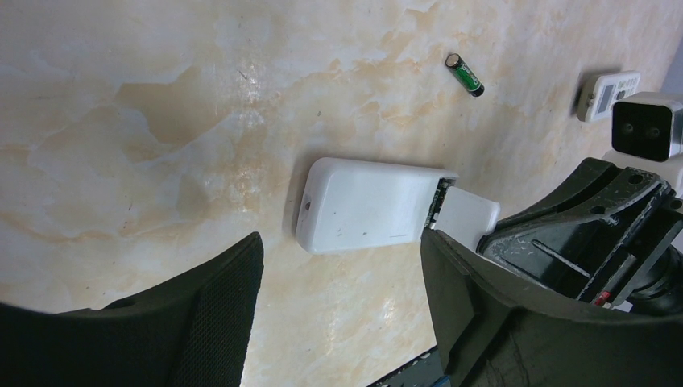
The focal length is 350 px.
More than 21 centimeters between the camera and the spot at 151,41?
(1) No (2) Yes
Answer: (1) No
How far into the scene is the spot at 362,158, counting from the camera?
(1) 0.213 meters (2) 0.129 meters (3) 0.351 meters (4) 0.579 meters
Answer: (1) 0.213 meters
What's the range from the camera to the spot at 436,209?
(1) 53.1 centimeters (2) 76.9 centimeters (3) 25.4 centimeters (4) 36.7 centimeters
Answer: (3) 25.4 centimeters
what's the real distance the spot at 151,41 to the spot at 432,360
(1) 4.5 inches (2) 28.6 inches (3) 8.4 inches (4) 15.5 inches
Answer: (4) 15.5 inches
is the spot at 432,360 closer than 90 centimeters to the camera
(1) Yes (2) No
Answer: (1) Yes
